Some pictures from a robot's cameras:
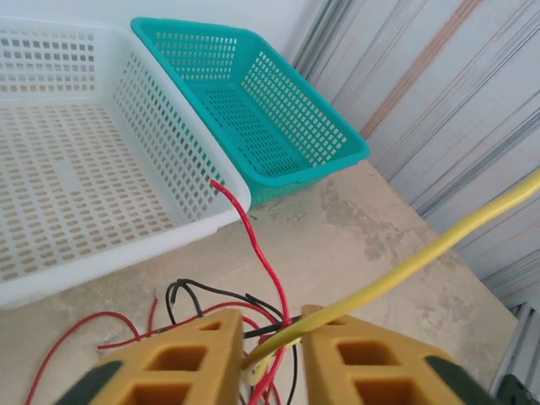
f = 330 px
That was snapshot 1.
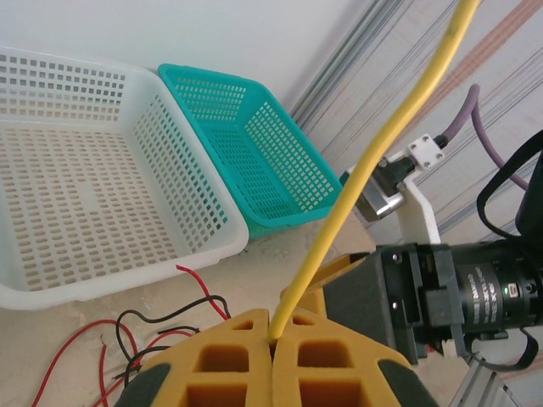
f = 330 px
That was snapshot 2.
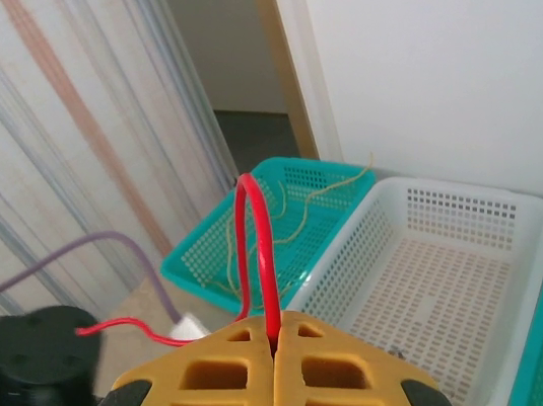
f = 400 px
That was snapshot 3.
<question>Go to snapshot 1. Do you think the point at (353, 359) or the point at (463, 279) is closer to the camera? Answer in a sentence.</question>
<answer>The point at (353, 359) is the nearer one.</answer>
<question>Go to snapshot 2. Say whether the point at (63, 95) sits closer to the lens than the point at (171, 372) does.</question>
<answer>nope</answer>
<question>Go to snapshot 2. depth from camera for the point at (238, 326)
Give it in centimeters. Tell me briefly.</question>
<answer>Around 8.0 cm.</answer>
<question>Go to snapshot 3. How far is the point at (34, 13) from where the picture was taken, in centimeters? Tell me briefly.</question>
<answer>Approximately 65.3 cm.</answer>
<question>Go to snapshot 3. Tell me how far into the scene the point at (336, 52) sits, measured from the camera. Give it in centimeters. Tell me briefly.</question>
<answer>Roughly 73.1 cm from the viewpoint.</answer>
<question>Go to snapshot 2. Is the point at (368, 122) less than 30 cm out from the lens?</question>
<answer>nope</answer>
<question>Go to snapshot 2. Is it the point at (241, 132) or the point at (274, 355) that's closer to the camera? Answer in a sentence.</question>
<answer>The point at (274, 355) is nearer.</answer>
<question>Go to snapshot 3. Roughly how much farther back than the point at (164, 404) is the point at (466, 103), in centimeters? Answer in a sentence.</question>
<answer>The point at (466, 103) sits 58.3 cm further back.</answer>
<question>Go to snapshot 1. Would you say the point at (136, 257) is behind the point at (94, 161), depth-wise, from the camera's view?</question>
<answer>nope</answer>
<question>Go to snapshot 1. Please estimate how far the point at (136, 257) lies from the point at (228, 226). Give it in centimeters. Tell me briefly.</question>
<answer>Approximately 19.8 cm.</answer>
